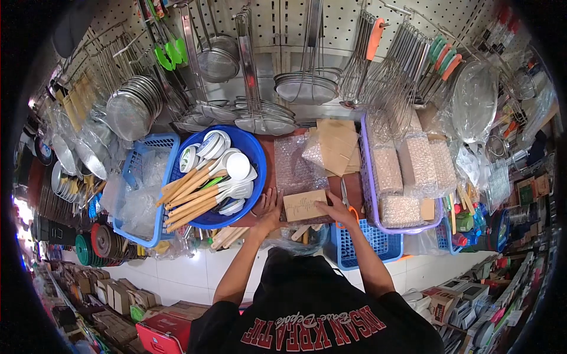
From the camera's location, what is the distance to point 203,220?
0.51 meters

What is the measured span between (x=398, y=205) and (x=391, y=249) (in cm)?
65.0

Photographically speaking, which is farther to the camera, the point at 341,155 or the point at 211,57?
the point at 341,155

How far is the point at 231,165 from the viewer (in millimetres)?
579

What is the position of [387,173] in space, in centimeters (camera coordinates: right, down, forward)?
(28.7, -1.6, 48.6)

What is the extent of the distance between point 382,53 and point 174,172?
757 millimetres

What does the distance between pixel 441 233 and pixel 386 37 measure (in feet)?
3.37

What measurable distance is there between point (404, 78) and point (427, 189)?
33.5 centimetres

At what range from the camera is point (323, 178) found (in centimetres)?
64.1

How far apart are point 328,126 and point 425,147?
38.7 centimetres

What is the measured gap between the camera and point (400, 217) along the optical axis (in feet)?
1.49

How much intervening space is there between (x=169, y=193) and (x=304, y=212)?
0.42 metres

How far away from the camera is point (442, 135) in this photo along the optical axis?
0.41m

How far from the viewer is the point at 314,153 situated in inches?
24.52

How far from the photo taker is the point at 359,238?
46.0 cm

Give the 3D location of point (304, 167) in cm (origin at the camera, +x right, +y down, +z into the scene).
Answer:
(5.1, -4.0, 66.2)

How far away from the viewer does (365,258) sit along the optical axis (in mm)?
429

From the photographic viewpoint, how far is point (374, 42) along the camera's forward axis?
0.805ft

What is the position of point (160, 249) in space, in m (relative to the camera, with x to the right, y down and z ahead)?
(-0.778, 0.423, 0.813)
